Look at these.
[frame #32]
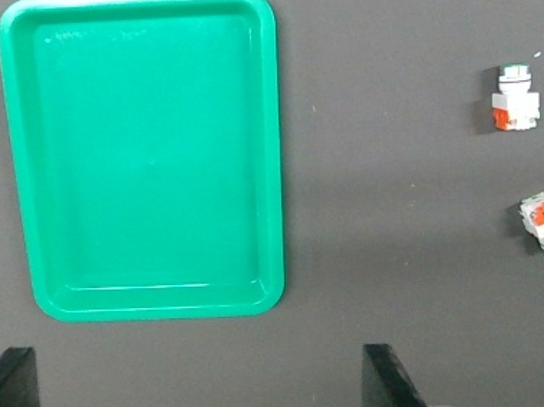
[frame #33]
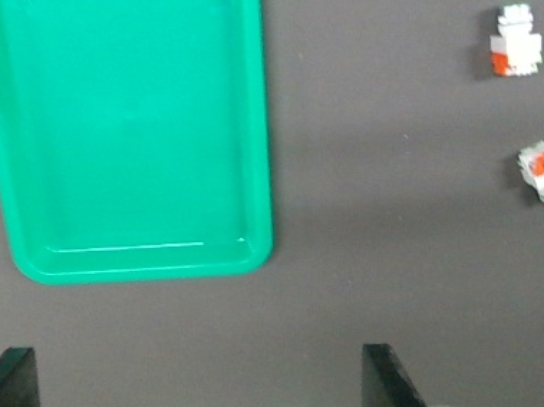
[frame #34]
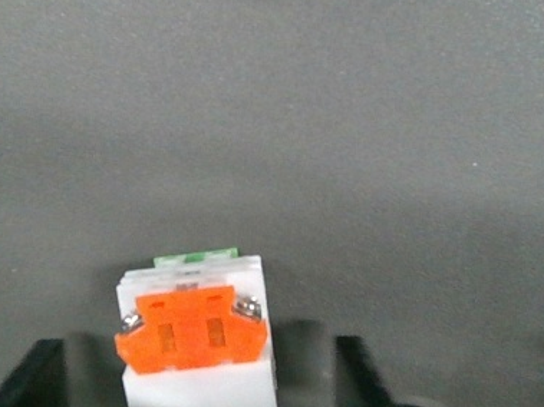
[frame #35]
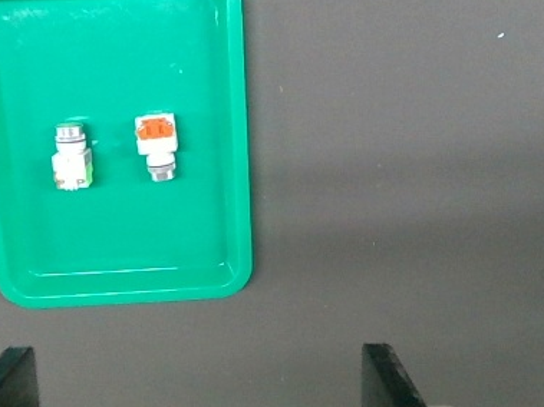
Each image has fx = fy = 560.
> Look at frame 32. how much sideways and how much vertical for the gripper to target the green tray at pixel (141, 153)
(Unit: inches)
left: 3.5, up: 1.8
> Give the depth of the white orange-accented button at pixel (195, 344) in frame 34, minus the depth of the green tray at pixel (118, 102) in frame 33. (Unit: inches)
-16.1
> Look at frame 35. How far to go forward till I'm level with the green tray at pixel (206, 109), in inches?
16.0
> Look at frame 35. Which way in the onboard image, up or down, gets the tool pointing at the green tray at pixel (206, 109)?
up
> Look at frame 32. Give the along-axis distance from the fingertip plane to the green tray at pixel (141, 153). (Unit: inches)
16.5
